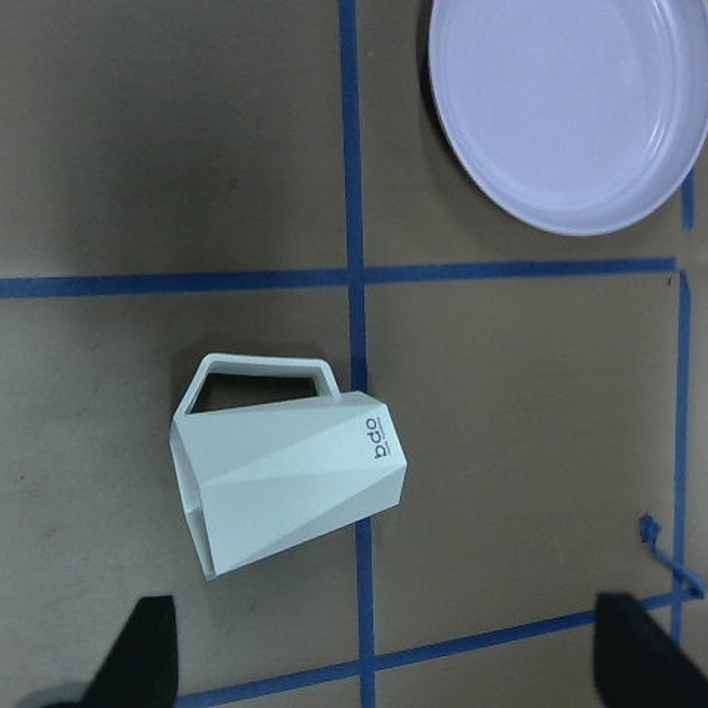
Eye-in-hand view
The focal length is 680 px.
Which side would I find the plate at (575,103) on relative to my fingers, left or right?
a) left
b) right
b

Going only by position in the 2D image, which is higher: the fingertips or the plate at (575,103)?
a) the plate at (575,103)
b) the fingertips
a

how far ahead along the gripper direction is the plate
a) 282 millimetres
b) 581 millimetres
a

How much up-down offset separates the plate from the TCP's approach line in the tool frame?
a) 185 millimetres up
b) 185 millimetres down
a

